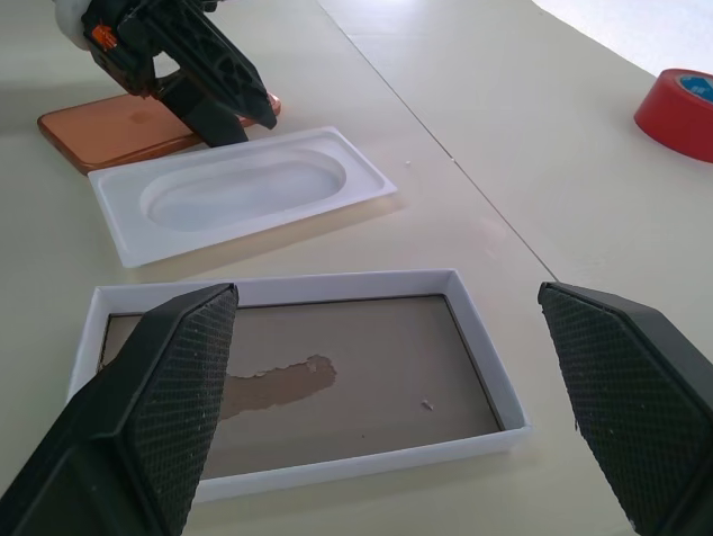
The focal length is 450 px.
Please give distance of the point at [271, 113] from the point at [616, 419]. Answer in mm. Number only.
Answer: 269
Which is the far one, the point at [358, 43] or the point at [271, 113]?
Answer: point at [358, 43]
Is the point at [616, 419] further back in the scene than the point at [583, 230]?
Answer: nope
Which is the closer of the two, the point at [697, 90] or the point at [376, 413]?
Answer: point at [376, 413]
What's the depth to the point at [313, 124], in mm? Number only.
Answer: 380
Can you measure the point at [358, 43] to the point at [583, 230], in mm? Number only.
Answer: 345
